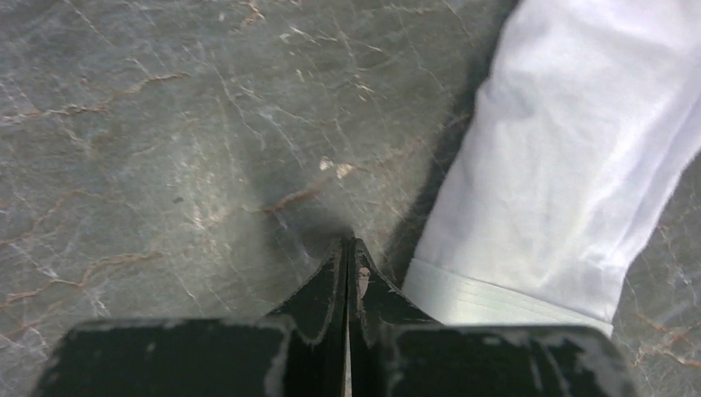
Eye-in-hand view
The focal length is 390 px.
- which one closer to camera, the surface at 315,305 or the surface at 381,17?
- The surface at 315,305.
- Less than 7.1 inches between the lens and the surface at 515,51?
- Yes.
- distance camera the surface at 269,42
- 5.4 inches.
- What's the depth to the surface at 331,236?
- 5.9 inches.
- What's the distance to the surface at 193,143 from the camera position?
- 5.4 inches.
